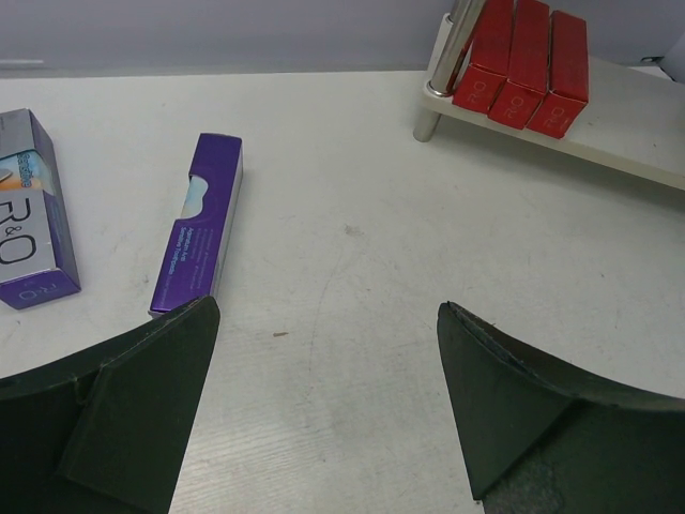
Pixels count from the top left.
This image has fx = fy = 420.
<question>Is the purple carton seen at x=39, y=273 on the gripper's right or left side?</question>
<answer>Left.</answer>
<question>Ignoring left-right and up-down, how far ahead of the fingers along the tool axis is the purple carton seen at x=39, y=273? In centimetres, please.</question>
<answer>10.2 centimetres.</answer>
